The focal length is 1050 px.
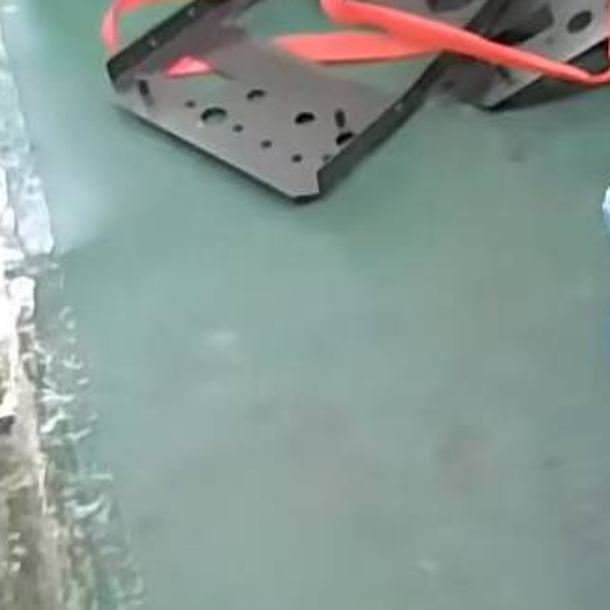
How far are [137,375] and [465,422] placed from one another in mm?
145

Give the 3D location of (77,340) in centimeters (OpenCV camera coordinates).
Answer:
(-10.2, 1.6, 48.5)

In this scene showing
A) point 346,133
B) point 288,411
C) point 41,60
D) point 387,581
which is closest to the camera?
point 387,581

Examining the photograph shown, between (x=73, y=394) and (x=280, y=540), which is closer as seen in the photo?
(x=280, y=540)

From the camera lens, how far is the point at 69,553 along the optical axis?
416mm

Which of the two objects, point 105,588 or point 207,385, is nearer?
point 105,588

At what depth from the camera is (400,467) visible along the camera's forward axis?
42.2cm

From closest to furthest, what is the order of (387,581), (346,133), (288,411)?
(387,581) < (288,411) < (346,133)

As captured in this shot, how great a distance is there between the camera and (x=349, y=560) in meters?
0.399

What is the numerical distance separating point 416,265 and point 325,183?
63 millimetres

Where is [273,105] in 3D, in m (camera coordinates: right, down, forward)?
(-0.016, -0.105, 0.562)

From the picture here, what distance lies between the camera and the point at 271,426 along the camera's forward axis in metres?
0.443

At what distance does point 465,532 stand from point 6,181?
0.307 m

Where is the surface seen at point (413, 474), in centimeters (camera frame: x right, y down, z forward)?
(4.3, 6.8, 42.0)

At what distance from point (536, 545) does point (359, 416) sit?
9.2 cm

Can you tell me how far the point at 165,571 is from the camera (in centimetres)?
40.7

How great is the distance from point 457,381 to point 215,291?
121mm

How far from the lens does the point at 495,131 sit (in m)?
0.539

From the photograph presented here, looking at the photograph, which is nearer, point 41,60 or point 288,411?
point 288,411

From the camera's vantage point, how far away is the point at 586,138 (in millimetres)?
530

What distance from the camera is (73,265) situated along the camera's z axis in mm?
511

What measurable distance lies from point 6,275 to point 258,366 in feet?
0.447

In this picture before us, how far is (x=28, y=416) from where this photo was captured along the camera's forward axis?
0.462 metres
